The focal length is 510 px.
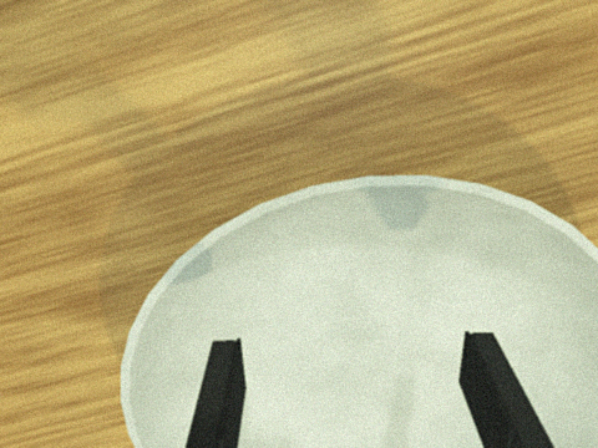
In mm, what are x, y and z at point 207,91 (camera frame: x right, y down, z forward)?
(-29, -43, 164)

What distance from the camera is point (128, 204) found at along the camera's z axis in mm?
183

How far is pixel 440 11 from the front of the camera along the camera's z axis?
0.15 meters

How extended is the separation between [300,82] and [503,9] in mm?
66

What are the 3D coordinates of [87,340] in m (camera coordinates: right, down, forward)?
(-0.086, 0.048, 0.210)

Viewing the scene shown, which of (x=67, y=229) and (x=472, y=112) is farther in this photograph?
(x=67, y=229)

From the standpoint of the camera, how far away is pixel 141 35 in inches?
6.18

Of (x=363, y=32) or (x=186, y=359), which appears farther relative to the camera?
(x=186, y=359)

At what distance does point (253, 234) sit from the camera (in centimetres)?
16.1

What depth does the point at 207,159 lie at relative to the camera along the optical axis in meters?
0.17

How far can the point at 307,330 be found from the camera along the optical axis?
0.20 metres

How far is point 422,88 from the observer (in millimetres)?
163

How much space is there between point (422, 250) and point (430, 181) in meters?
0.05

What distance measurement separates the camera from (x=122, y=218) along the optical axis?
0.607 feet

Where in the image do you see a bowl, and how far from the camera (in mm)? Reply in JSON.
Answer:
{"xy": [386, 320], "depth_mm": 199}

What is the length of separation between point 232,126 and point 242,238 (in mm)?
38

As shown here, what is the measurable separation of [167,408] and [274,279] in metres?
0.07
